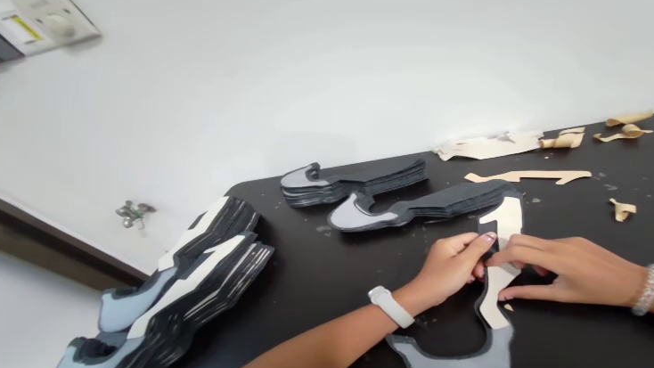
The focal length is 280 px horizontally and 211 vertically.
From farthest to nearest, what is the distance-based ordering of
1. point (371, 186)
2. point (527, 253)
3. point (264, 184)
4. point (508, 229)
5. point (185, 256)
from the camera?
1. point (264, 184)
2. point (371, 186)
3. point (185, 256)
4. point (508, 229)
5. point (527, 253)

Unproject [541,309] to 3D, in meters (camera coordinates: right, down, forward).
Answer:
(0.222, 0.172, 0.249)

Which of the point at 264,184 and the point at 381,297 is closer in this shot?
the point at 381,297

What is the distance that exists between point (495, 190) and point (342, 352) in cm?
36.4

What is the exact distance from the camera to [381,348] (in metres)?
0.277

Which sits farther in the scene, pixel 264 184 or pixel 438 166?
pixel 264 184

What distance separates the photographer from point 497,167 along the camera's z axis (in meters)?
0.505

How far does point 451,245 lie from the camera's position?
0.297 m

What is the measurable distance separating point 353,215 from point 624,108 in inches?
25.90

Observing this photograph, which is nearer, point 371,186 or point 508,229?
point 508,229

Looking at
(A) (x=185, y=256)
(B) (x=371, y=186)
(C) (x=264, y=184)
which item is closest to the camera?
(A) (x=185, y=256)

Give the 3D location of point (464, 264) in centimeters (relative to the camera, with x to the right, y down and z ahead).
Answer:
(14.5, 11.2, 27.2)

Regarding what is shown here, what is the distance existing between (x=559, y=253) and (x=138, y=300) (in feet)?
1.679

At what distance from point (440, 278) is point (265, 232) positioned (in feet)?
1.269

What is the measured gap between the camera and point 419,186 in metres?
0.545

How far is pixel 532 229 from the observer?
13.55 inches

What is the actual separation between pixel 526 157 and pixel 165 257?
661 mm

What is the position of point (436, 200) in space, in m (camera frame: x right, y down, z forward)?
(0.177, 0.034, 0.431)

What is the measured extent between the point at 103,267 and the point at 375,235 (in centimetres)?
110.1

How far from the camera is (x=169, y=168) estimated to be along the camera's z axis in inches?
37.28

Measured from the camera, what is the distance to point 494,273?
27.4cm

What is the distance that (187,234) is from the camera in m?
0.490

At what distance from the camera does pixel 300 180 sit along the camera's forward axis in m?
0.603
